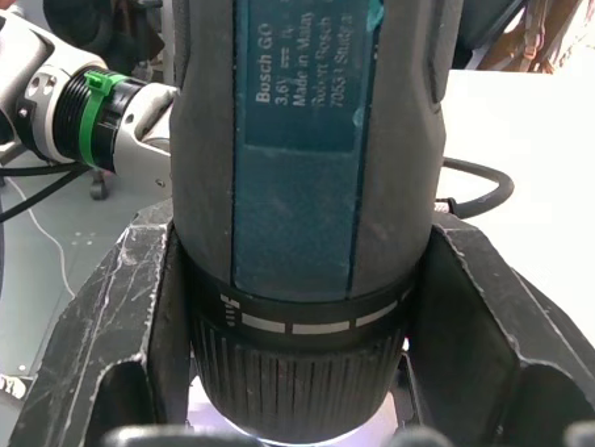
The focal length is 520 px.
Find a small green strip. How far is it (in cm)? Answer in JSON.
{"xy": [101, 82], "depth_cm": 26.8}
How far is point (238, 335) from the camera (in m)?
0.07
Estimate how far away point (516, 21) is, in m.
1.16
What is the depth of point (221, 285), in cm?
7.0
